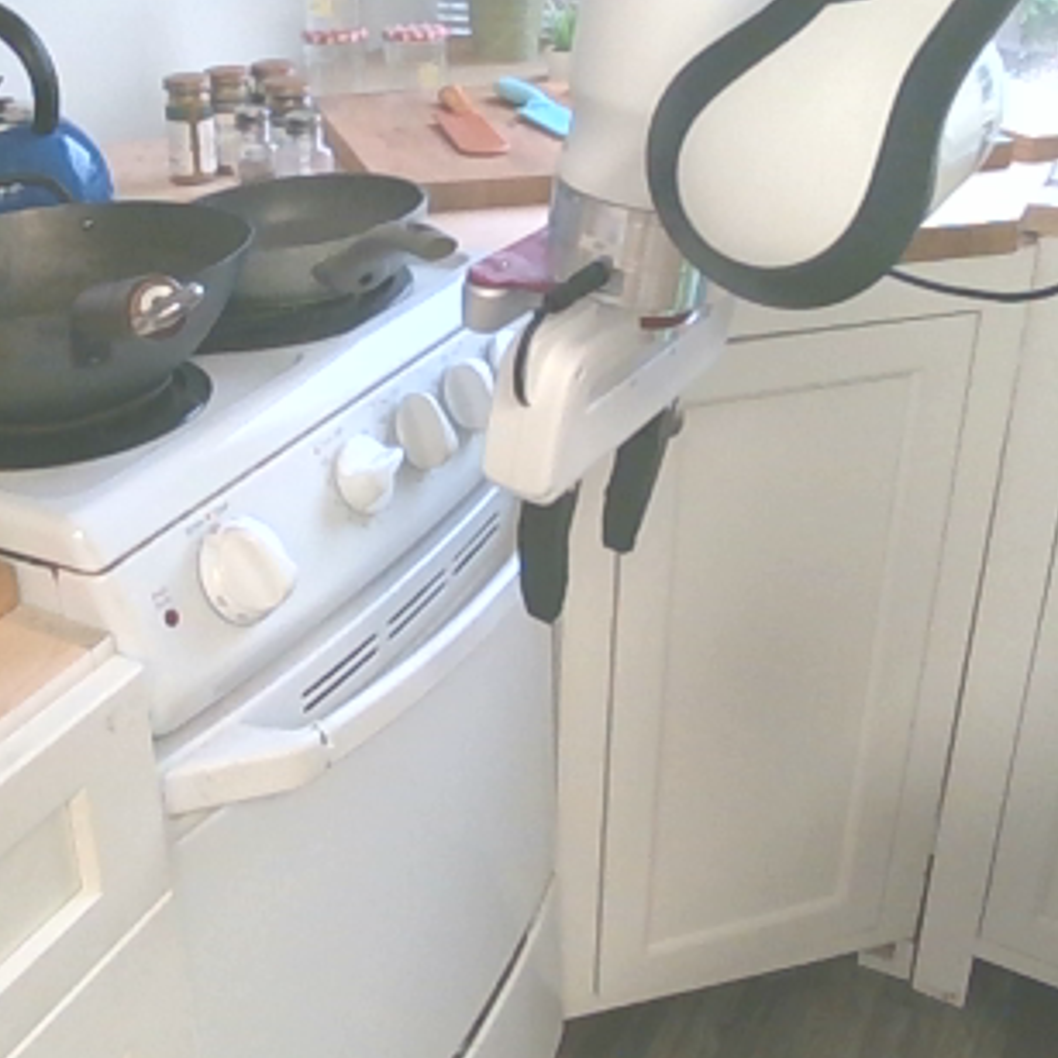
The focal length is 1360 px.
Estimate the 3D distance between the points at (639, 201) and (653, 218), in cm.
1.0
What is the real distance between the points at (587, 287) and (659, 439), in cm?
15.8
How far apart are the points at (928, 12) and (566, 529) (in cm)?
30.1
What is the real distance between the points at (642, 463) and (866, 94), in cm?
31.6
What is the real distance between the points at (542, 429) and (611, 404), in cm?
5.7
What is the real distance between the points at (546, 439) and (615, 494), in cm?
17.3
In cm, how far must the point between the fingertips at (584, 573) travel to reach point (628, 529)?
4.2
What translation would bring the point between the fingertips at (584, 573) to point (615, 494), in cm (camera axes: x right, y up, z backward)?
2.0, 4.1, -1.9
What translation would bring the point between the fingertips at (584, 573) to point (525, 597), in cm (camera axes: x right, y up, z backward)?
-3.6, -0.8, 3.4
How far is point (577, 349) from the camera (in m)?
0.579
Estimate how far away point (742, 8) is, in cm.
55.0
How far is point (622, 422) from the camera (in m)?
0.646
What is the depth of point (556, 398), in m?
0.580
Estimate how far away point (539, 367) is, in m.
0.583
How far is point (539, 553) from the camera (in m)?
0.669
